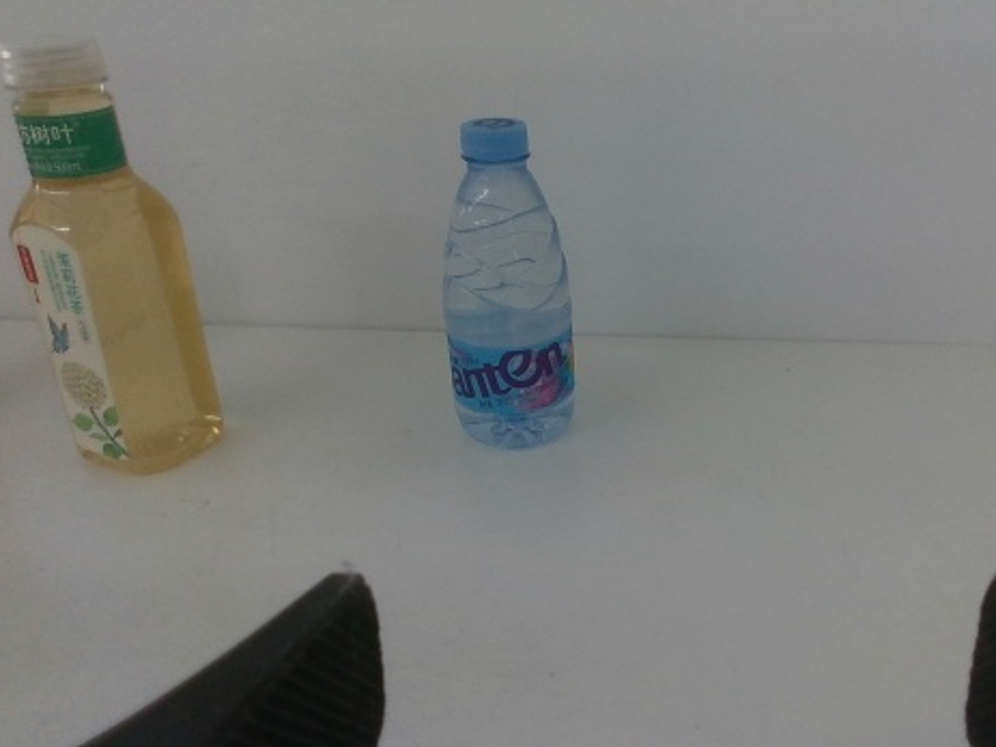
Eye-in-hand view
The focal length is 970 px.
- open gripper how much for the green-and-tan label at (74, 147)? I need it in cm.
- Around 2.8 centimeters, I'd say.
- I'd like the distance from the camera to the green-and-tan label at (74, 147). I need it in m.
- 0.427 meters from the camera.
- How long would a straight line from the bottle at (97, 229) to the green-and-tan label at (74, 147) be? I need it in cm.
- Approximately 3.6 centimeters.
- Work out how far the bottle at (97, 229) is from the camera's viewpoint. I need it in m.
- Its depth is about 0.441 meters.
